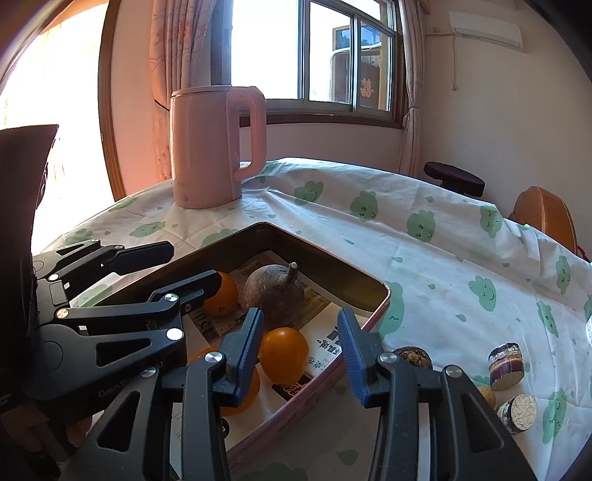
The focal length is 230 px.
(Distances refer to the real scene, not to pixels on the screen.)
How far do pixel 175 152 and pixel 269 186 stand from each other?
187 millimetres

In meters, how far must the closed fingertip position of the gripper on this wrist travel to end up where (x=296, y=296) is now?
0.03

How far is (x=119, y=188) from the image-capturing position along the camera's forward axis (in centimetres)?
77.0

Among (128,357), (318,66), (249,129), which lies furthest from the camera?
(318,66)

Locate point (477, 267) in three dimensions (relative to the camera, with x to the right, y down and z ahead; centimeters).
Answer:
(24.5, 1.8, 24.0)

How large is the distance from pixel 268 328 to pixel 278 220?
0.646ft

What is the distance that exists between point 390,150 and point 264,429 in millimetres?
2252

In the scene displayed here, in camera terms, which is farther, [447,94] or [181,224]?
[447,94]

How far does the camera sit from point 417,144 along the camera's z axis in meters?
1.83

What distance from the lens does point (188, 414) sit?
0.157 feet

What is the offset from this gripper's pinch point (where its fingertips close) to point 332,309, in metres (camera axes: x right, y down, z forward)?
(0.028, 0.011, 0.063)

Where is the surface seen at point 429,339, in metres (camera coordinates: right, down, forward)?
(0.111, 0.073, 0.162)

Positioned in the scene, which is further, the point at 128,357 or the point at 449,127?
the point at 449,127

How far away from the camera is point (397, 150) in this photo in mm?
1928

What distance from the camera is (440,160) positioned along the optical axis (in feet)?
6.11

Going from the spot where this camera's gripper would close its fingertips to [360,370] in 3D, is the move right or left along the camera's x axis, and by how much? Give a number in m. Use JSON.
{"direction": "right", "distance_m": 0.021}

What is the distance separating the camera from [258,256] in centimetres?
24.6

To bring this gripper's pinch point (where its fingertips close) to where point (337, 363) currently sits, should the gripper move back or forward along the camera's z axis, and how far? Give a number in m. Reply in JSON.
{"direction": "back", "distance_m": 0.018}

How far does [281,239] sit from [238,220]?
0.13m

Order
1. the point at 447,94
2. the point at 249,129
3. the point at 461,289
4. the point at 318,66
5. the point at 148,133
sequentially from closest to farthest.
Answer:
the point at 461,289 < the point at 148,133 < the point at 249,129 < the point at 318,66 < the point at 447,94

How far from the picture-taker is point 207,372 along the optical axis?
6.7cm

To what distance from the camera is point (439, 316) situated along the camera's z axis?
18.1 cm

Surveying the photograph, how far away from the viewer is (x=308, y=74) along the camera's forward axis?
1.10 metres

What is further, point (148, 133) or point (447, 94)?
point (447, 94)

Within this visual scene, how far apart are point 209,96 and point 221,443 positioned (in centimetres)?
39.2

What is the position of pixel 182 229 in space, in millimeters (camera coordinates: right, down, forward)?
(-172, -37, 305)

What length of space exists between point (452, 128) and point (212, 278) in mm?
2521
